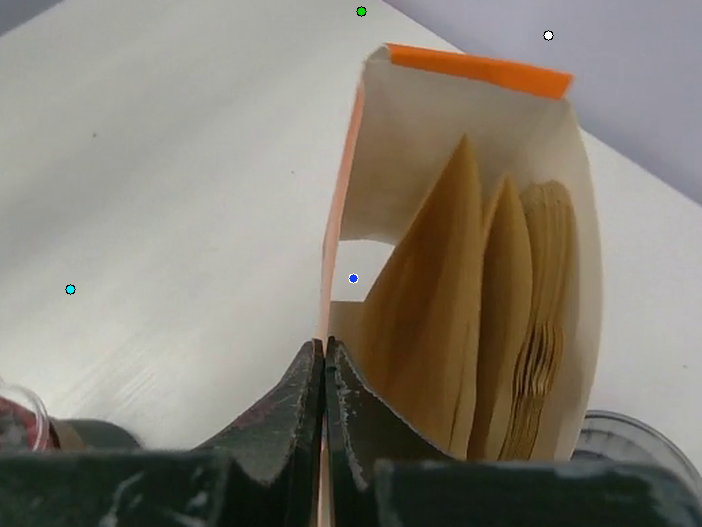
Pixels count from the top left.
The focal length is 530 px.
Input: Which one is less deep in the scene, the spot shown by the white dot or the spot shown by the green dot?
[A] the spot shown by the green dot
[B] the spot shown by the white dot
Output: B
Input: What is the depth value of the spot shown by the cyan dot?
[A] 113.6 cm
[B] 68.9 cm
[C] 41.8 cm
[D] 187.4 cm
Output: C
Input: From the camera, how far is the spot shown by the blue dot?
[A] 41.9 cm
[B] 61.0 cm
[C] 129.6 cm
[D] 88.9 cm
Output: A
